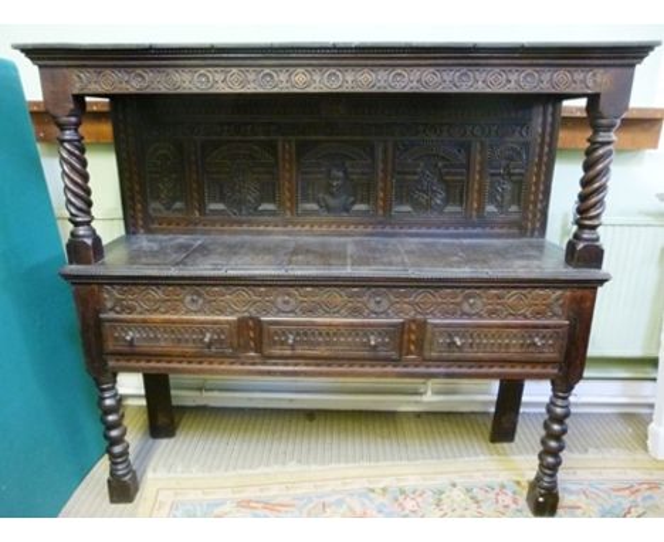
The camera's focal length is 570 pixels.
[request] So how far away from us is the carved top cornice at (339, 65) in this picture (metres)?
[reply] 1.574
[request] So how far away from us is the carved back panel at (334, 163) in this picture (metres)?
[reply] 2.010
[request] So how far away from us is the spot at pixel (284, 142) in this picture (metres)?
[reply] 1.982
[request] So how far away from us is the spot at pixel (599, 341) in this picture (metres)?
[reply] 2.282
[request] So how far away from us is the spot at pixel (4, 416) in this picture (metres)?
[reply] 1.717
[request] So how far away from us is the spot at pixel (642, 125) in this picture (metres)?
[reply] 2.045
